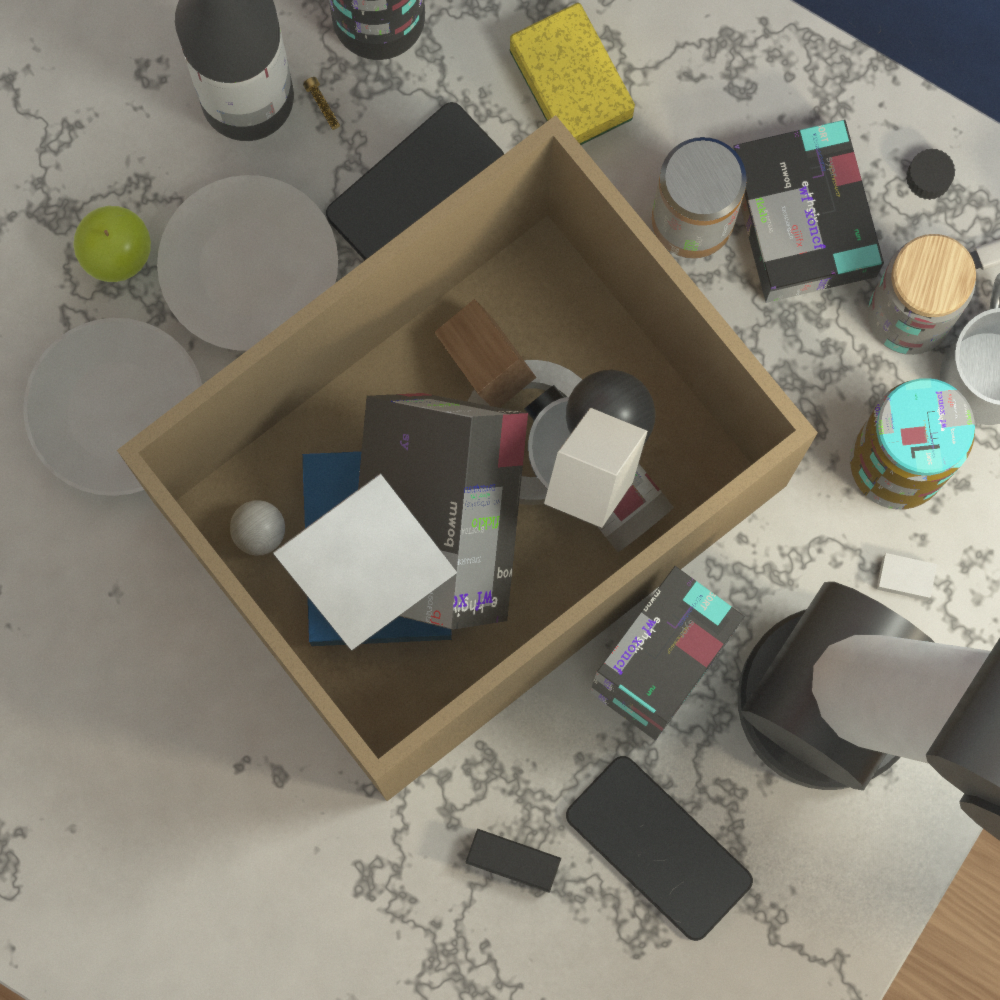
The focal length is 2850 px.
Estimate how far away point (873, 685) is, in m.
1.96
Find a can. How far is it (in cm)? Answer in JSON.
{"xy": [698, 197], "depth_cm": 216.5}
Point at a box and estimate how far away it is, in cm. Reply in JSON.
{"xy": [595, 467], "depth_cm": 202.6}
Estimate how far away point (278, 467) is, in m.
2.25
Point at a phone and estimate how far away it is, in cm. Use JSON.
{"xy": [659, 848], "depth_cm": 219.5}
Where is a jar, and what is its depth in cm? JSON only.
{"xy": [922, 294], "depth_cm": 213.9}
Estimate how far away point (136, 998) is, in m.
2.18
